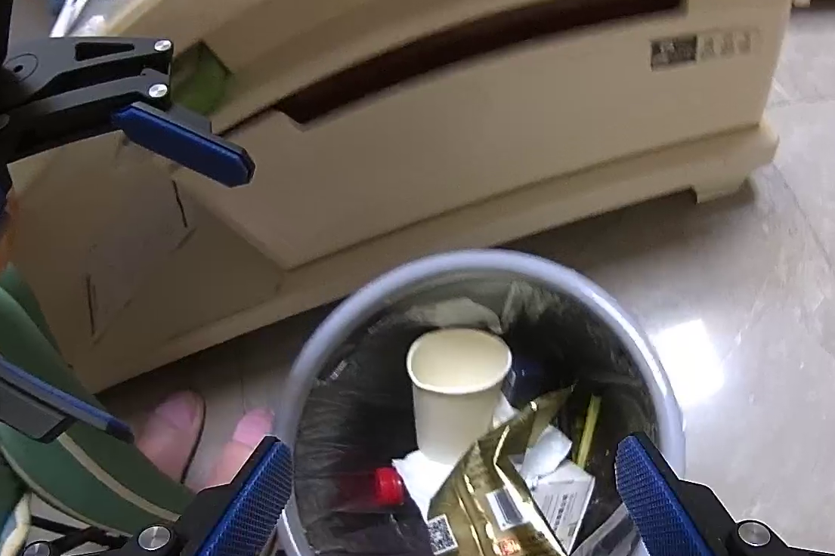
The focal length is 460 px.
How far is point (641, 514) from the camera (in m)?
0.10
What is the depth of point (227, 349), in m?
0.61
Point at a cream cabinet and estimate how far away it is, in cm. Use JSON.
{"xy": [486, 92], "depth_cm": 33.0}
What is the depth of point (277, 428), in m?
0.27
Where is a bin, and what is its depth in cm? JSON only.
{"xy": [486, 262], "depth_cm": 26.9}
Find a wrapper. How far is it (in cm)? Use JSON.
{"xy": [501, 545], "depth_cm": 24.1}
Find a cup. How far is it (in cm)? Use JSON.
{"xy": [456, 394], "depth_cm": 30.0}
